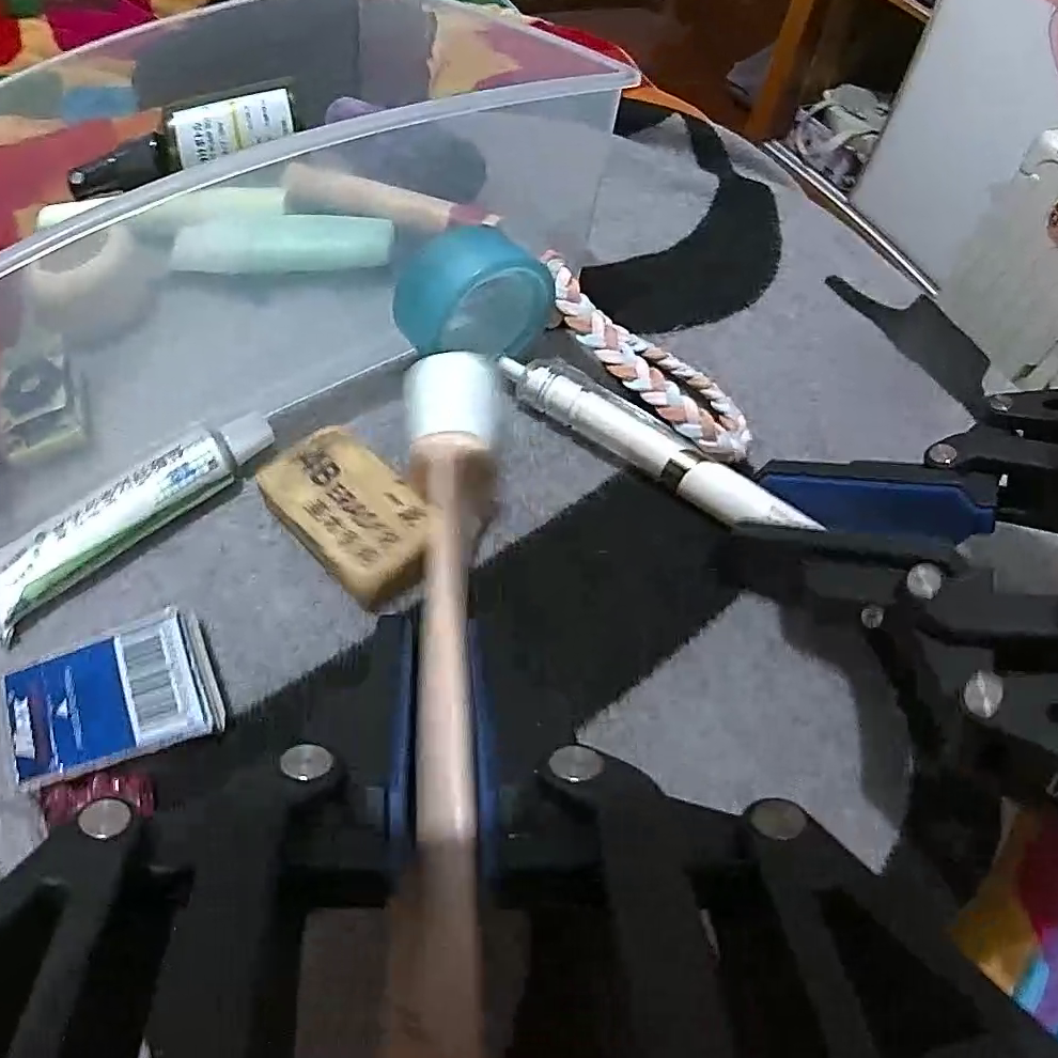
Q1. Hey, the place where the teal tape roll at x=470, y=290 is: how would the white pen at x=606, y=420 have to move to get there, in the camera's left/right, up/down and forward/back?
A. left: 3.3cm, up: 2.9cm, back: 0.9cm B. right: 3.3cm, up: 2.9cm, back: 0.9cm C. right: 3.3cm, down: 2.9cm, back: 0.9cm D. left: 3.3cm, down: 2.9cm, back: 0.9cm
A1. A.

Q2. At a 2cm opening, is the teal tape roll too wide for the gripper fingers?
A. No B. Yes
A2. B.

